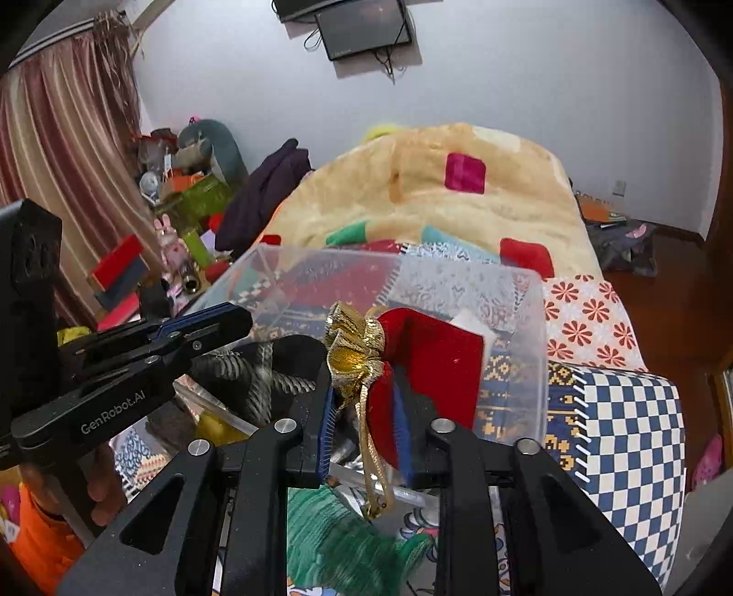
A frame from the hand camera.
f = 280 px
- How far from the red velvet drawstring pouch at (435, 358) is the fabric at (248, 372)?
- Approx. 11.0 cm
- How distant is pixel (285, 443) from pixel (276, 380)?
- Approx. 10.3 cm
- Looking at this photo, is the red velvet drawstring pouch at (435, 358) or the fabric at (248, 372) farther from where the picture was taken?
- The fabric
